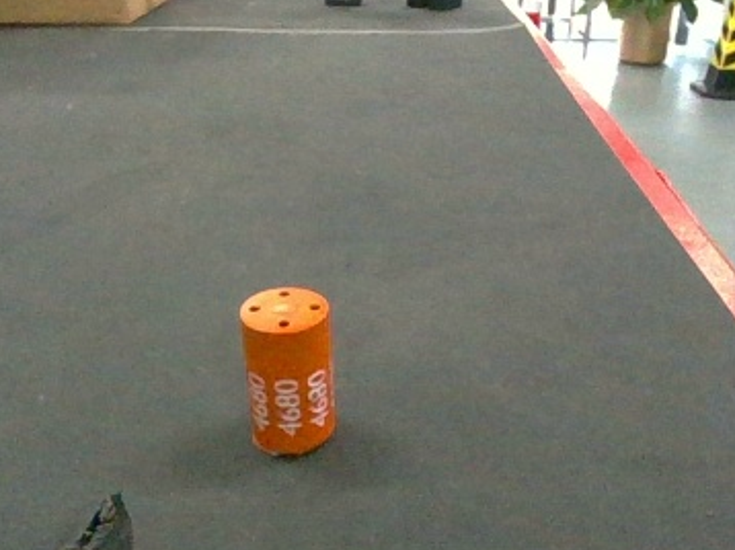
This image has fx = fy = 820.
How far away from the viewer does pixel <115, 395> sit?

Approximately 47.8 centimeters

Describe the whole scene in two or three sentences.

An orange cylinder with white numbers on its side and small dark holes in its top stands on a dark grey surface. A red strip runs along the right side of the surface, with a pale, shiny floor beyond it. In the background there is a potted plant, a yellow and black object, and part of a tan box-like object.

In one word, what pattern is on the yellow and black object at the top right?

Stripes

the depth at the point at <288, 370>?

Approximately 39.9 centimeters

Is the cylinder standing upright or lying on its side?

The cylinder is standing upright.

